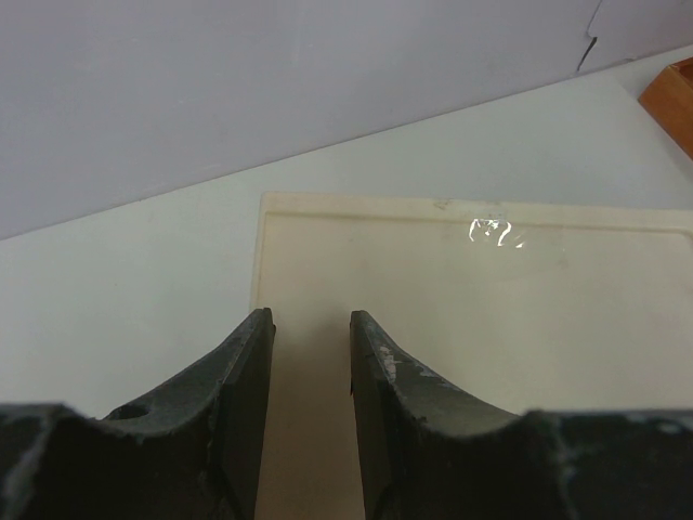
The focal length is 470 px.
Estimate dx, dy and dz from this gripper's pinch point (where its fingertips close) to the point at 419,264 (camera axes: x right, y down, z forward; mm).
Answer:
(37, -17, 15)

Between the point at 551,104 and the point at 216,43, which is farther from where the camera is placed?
the point at 551,104

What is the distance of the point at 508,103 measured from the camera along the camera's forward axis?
517 mm

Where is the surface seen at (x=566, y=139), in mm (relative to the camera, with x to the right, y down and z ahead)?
(229, -126, 502)

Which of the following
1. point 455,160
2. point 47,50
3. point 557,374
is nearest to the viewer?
point 557,374

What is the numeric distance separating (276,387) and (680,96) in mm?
533

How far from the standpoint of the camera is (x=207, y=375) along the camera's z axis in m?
0.090

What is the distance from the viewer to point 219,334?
0.383 m

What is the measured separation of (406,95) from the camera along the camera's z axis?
0.457 metres

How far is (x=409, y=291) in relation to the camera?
160 mm

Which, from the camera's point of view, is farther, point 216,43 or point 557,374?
point 216,43

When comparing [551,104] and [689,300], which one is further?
[551,104]

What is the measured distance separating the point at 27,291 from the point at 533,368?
0.406 m

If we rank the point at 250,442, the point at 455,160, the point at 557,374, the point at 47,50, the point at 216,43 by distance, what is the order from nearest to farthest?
the point at 250,442 < the point at 557,374 < the point at 47,50 < the point at 216,43 < the point at 455,160

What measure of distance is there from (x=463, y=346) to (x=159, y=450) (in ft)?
0.409

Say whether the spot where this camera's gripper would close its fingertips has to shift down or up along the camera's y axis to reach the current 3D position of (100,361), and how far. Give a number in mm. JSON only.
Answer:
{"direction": "down", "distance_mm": 63}

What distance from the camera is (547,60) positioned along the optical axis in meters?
0.496

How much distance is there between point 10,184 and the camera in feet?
1.163

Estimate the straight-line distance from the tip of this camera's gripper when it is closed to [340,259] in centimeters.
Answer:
2.6

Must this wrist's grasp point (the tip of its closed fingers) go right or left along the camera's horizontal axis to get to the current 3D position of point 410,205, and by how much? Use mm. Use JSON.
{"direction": "right", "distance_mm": 35}

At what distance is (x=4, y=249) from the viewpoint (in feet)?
1.302

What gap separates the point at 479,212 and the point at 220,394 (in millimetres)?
124

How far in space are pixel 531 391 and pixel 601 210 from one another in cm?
7.4

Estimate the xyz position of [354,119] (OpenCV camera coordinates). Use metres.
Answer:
(0.007, -0.136, 0.456)

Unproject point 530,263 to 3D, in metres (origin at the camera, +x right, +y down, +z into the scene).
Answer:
(0.064, 0.001, 0.167)

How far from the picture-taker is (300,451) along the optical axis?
13.8 centimetres

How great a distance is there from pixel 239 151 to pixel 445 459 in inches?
16.47
